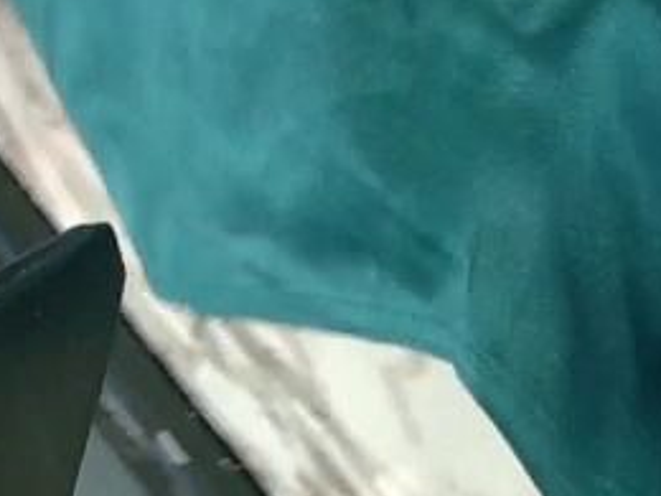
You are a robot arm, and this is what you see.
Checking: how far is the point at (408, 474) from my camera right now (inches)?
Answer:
Approx. 10.8 inches.
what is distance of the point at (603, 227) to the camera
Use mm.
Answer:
Approx. 128 millimeters.
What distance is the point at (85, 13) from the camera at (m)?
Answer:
Approx. 0.222 meters.
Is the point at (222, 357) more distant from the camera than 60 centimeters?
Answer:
No.
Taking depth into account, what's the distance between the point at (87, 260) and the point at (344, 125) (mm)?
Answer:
Approx. 51 millimeters.
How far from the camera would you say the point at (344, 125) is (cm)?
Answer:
Approx. 17.2 centimeters.
